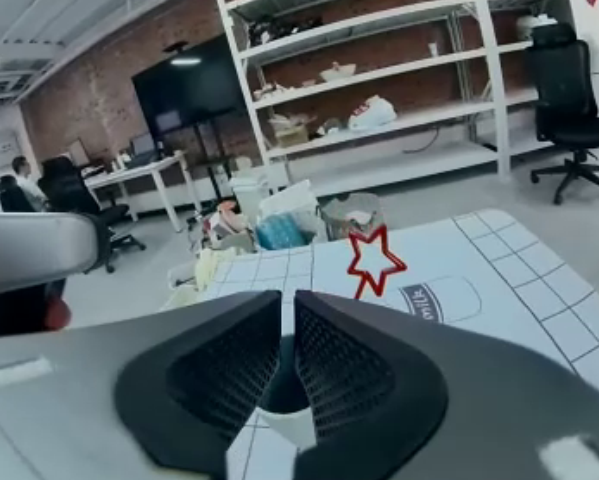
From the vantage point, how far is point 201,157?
2746 millimetres

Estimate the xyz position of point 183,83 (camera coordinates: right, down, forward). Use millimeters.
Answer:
(-1080, -1387, 1966)

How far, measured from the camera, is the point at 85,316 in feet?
5.91

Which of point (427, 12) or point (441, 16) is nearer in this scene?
point (427, 12)

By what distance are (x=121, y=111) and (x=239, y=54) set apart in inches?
83.40

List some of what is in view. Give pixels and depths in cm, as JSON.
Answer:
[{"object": "star", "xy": [377, 261], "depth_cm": 49.0}]

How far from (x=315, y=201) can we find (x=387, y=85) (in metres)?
1.52

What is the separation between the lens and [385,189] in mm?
2284

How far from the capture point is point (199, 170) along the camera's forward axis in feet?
9.28

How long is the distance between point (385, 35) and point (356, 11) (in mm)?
362

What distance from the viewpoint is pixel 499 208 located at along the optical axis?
151.7 centimetres

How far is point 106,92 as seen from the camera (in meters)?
2.51

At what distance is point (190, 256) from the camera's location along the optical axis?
223.1cm

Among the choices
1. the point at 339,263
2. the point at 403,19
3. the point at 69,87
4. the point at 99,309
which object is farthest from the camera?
the point at 69,87

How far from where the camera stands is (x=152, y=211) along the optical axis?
11.049ft

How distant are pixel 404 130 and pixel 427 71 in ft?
2.02

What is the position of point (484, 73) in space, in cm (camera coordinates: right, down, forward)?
(181.2, -146.7, 185.0)

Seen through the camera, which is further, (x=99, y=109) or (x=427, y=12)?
(x=99, y=109)
